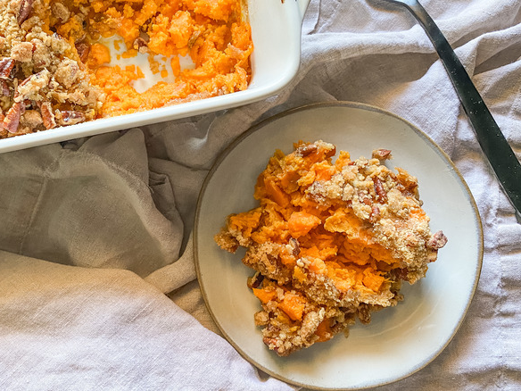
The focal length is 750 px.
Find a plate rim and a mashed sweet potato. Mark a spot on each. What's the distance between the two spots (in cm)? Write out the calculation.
Plate rim: pixel (348, 106), depth ≈ 52.4 cm
Mashed sweet potato: pixel (329, 243), depth ≈ 50.4 cm
Difference in the image plane ≈ 9.5 cm
Depth difference = 52.4 − 50.4 = 2.0 cm
Distance = √(difference in the image plane² + depth difference²) = √(9.5² + 2.0²) = 9.7 cm
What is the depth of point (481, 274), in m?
0.537
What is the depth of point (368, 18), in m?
0.551
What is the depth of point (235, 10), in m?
0.505
